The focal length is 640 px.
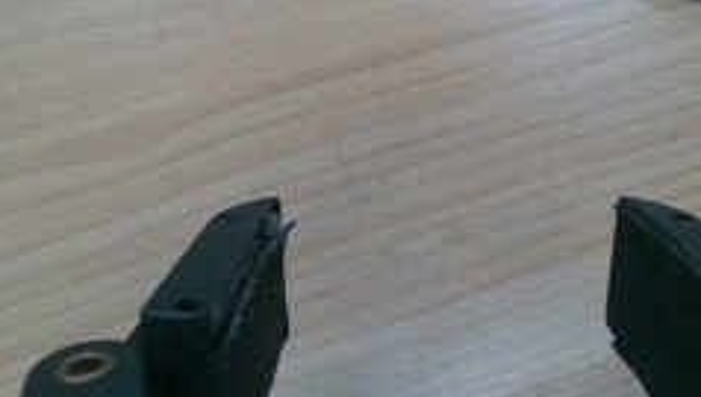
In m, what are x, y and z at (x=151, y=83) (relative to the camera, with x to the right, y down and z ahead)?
(-0.058, -0.034, 0.192)

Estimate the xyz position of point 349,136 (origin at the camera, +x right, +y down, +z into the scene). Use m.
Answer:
(0.000, -0.017, 0.174)

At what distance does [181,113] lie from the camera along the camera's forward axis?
18.4cm

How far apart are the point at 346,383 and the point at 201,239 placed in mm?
63

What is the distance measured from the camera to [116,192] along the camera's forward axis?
17.1 centimetres

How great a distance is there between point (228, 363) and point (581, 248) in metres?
0.102

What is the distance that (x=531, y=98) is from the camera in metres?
0.175

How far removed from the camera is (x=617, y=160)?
161 millimetres

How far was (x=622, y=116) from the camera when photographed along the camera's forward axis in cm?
16.8

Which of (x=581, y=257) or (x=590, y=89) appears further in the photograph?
(x=590, y=89)

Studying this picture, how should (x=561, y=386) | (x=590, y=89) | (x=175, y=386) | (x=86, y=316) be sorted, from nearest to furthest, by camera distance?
(x=175, y=386) < (x=561, y=386) < (x=86, y=316) < (x=590, y=89)

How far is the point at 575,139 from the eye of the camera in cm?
16.6

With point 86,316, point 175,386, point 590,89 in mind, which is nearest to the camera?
point 175,386

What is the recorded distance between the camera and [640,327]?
0.090 meters

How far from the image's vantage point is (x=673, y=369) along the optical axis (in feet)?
0.270

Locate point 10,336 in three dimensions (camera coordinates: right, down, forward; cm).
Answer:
(-7.9, 3.2, 15.1)

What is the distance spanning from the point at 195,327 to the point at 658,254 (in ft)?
0.201

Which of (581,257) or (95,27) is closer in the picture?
(581,257)

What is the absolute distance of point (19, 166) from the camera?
0.179 meters

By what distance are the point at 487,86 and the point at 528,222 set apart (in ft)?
0.147

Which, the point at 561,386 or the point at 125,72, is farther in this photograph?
the point at 125,72

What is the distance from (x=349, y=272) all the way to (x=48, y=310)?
0.235 ft

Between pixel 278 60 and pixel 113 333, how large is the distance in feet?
0.297
